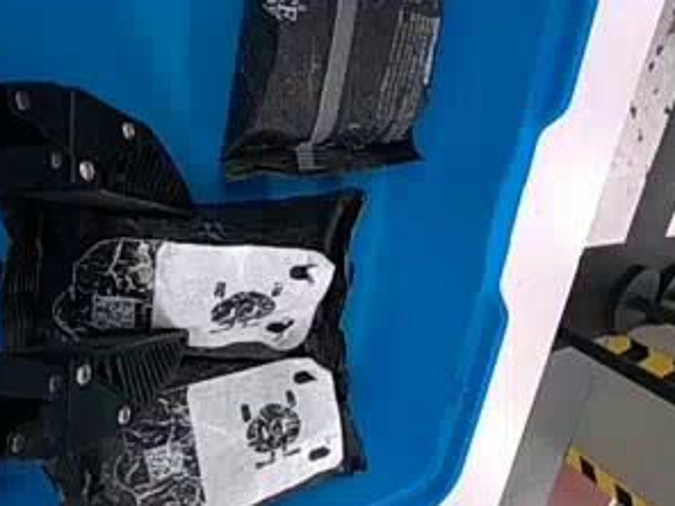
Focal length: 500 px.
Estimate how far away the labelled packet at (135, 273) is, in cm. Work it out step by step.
True size ≈ 12.1 cm
Endpoints: (3, 273), (347, 273)
Apparent size = 347 - 3 = 344 px
Distance = focal length · true size / apparent size = 500 · 12.1 / 344 = 17.6 cm
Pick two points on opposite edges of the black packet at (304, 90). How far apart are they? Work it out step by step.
True size ≈ 7.5 cm
Endpoints: (233, 90), (427, 90)
Apparent size = 427 - 233 = 194 px
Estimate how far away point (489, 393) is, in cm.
39.2
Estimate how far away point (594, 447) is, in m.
2.320
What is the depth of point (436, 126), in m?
0.219
